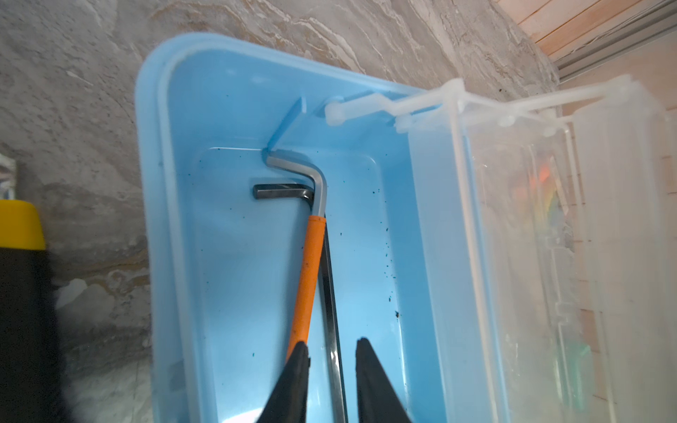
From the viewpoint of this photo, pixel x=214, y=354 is 126 mm away.
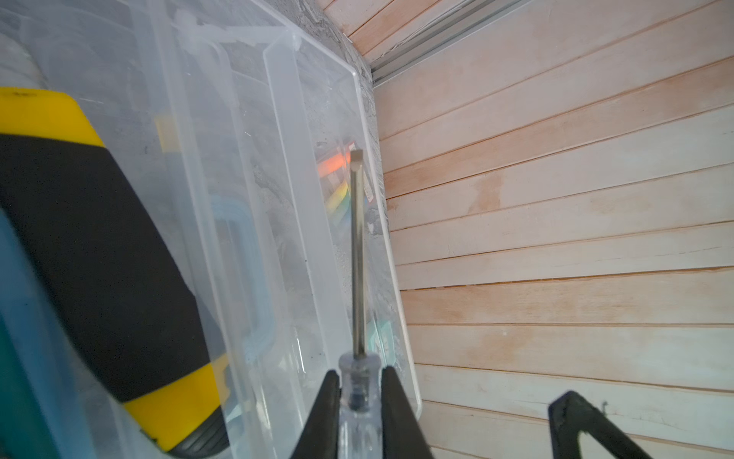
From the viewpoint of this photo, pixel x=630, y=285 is 365 mm away.
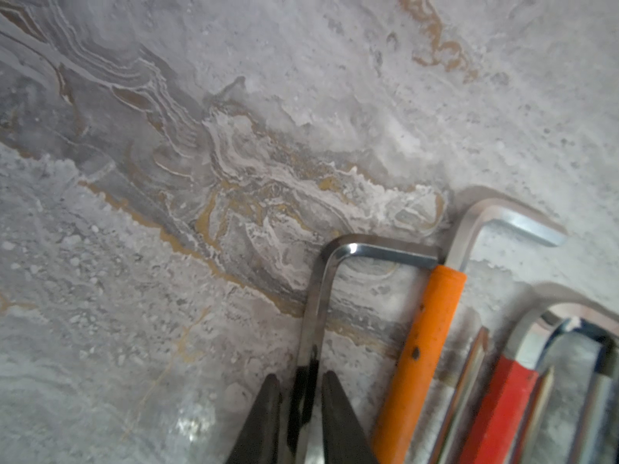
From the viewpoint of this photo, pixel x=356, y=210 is 104 mm away.
